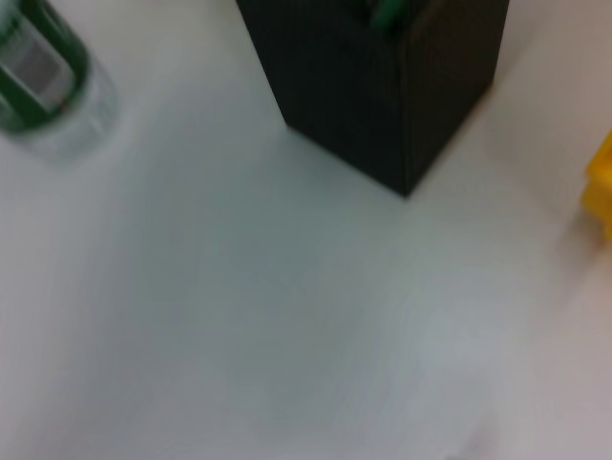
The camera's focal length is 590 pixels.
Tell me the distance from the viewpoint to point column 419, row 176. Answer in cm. 25.6
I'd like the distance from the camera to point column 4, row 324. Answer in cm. 28.5
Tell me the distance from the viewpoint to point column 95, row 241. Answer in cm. 28.9
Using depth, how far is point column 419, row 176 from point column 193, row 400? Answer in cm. 13.7
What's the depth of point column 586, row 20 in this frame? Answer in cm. 27.5
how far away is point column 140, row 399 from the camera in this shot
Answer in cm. 25.8
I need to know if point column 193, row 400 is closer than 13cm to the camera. no
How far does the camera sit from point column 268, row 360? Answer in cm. 25.2
